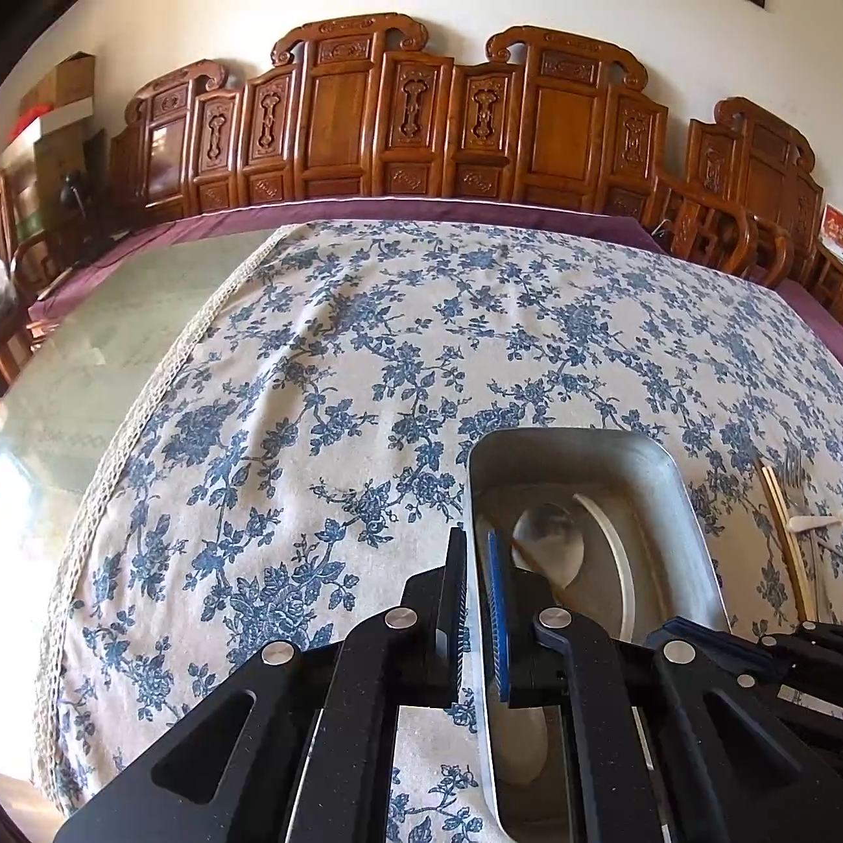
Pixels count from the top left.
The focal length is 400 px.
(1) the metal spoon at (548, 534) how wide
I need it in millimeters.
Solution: 49 mm wide.
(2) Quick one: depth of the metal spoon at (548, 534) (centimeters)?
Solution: Maybe 23.3 cm.
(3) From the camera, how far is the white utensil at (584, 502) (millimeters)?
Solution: Close to 248 mm.
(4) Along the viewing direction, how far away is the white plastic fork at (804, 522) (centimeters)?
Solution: Maybe 23.9 cm.
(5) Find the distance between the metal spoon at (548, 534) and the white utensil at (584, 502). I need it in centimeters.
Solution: Somewhere around 3.4 cm.
